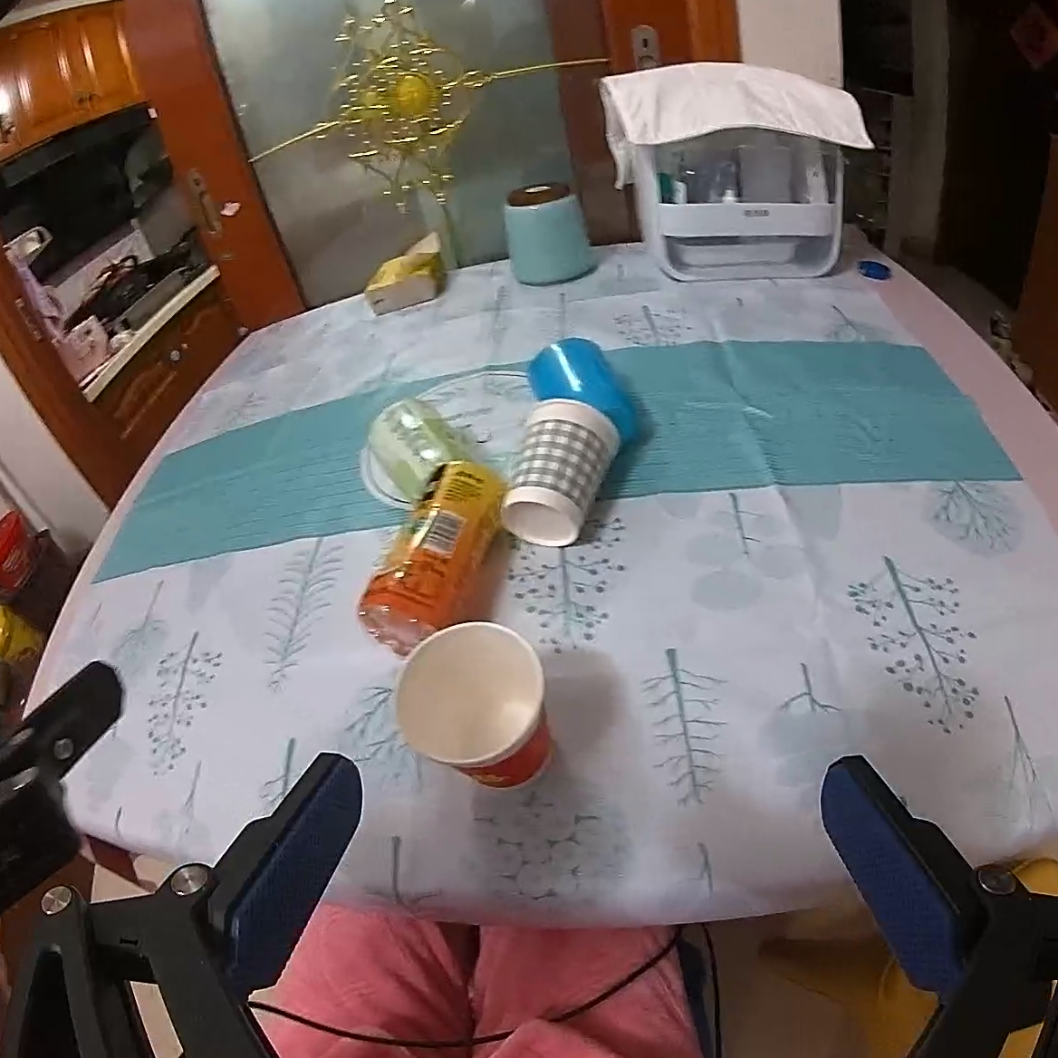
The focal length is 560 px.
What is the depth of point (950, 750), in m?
0.277
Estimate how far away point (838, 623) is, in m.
0.339
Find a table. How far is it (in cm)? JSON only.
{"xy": [841, 620], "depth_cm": 34.0}
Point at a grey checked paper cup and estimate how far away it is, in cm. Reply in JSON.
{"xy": [560, 471], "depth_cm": 37.2}
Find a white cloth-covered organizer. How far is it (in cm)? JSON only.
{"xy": [741, 186], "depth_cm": 55.6}
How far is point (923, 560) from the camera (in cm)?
35.8
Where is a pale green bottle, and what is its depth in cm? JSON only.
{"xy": [410, 439], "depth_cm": 40.9}
